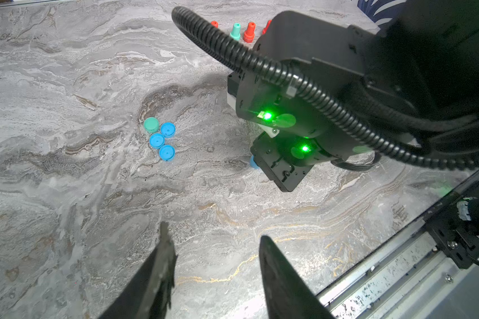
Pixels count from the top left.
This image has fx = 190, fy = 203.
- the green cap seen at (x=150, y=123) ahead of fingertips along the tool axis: 25 centimetres
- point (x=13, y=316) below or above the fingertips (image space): below
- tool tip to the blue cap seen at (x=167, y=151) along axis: 22 centimetres
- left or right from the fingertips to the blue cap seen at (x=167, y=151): left
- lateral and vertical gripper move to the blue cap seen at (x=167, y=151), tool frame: 8 centimetres left, 7 centimetres down
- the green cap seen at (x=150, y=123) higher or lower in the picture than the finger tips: higher
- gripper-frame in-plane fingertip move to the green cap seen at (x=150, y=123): 12 centimetres left, 4 centimetres down
